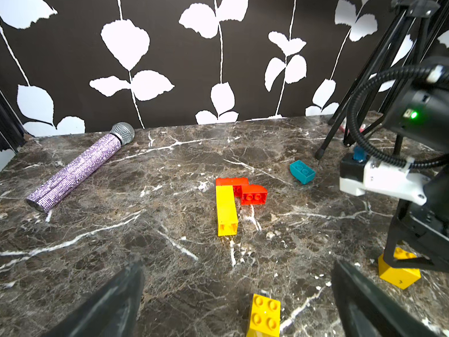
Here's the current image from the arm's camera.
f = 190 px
If the yellow bar @ (225, 211) tows the teal brick @ (301, 172) behind it, which way is the pair heading in the image, left or right?
A. left B. right
A
Suppose the image were accidentally flipped horizontally. Would the yellow bar @ (225, 211) then show up to the right or left of the teal brick @ (301, 172)?
A. right B. left
A
